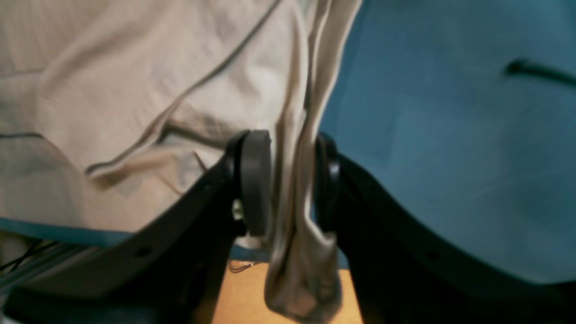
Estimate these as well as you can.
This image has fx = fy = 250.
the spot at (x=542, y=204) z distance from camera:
12.6 cm
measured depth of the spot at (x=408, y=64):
12.4 cm
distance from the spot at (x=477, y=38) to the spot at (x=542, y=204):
9.2 cm
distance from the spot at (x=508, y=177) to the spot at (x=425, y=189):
4.0 cm
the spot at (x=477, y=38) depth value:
11.5 cm
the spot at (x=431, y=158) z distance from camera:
13.1 cm
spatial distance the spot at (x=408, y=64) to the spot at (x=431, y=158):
5.0 cm
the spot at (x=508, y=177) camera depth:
12.6 cm
